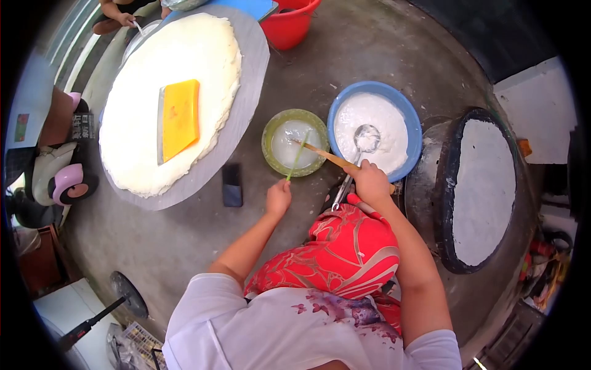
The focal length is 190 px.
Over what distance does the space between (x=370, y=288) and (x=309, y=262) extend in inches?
4.60

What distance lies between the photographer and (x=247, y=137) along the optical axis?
67.4cm

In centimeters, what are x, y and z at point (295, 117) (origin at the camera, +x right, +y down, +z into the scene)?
(0.4, -19.8, 63.4)

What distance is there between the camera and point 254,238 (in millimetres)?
401

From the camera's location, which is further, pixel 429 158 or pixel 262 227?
pixel 429 158

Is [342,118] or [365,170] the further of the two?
[342,118]

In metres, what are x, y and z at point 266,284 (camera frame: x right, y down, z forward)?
(-0.064, 0.248, 0.378)

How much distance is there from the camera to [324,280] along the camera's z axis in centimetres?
27.3

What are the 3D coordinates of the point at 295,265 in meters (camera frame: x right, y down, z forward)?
(0.002, 0.175, 0.339)

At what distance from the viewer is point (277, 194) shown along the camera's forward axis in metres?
0.497

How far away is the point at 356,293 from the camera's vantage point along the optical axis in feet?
0.829

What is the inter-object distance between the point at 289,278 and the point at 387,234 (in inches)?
8.15

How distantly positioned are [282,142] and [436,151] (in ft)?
1.742

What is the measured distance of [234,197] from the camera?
0.691 m

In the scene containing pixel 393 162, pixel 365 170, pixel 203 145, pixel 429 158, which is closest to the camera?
pixel 203 145

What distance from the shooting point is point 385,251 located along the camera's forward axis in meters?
0.236

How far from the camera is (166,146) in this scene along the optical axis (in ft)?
1.107

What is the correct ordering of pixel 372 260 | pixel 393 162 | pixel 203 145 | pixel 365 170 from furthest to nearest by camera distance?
1. pixel 393 162
2. pixel 365 170
3. pixel 203 145
4. pixel 372 260

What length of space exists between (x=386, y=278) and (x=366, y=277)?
41 millimetres

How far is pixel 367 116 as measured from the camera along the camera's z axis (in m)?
0.609

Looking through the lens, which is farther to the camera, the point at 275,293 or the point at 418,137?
the point at 418,137

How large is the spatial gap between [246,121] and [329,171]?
430 millimetres

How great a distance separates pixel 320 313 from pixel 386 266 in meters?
0.116
